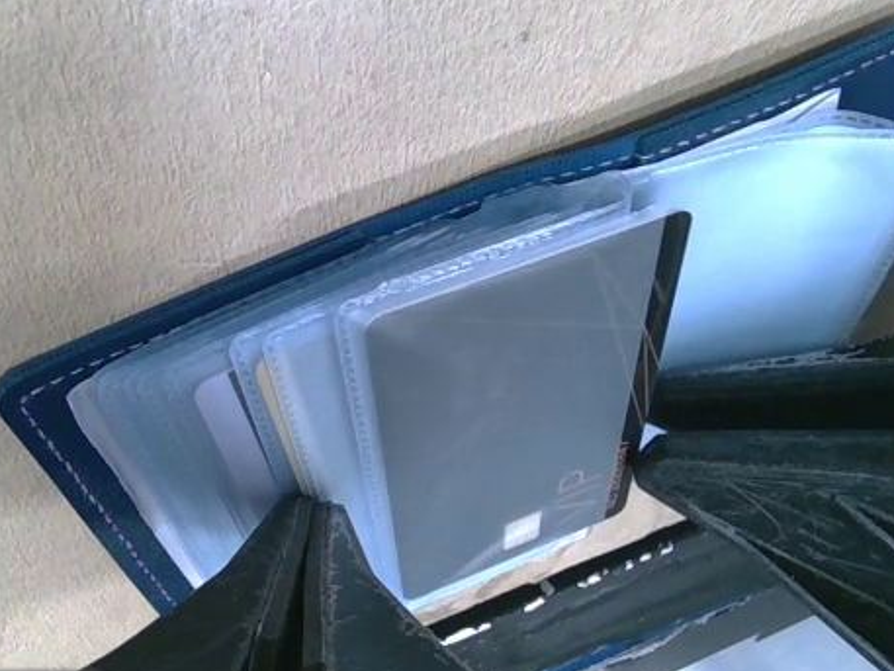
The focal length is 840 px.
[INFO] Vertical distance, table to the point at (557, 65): 0.000 m
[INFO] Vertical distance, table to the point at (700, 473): 0.029 m
